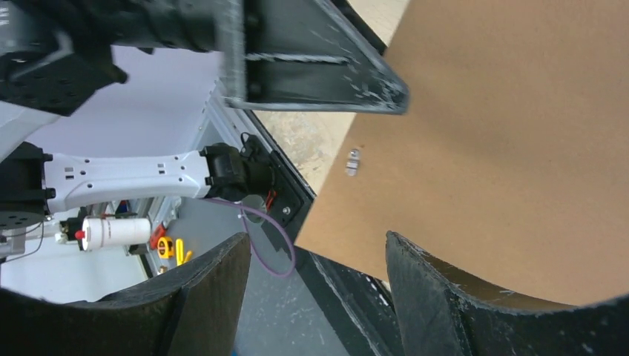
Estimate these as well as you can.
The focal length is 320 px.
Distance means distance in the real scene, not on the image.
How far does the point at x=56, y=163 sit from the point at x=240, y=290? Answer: My estimate is 39.8 centimeters.
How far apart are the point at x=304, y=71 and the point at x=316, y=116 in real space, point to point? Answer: About 39.7 centimeters, straight-line.
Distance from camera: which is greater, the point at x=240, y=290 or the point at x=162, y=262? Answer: The point at x=162, y=262, I'd say.
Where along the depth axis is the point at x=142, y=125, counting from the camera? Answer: Looks like 72.7 centimeters.
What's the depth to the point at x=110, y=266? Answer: Approximately 117.4 centimeters.
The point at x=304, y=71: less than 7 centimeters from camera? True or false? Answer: false
